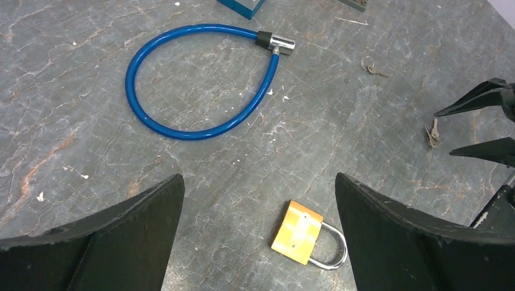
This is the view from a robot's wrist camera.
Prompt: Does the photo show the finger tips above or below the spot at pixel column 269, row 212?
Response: Above.

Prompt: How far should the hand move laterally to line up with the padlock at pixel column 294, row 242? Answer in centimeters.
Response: Right by 4.3 cm.

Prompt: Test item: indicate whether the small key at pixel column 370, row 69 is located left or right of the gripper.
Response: Right.

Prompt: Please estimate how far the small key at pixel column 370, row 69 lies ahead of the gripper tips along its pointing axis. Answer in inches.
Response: 12.3 in.

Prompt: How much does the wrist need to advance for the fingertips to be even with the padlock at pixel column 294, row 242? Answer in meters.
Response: 0.033 m.

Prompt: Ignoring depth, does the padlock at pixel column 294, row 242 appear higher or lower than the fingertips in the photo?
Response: Lower.

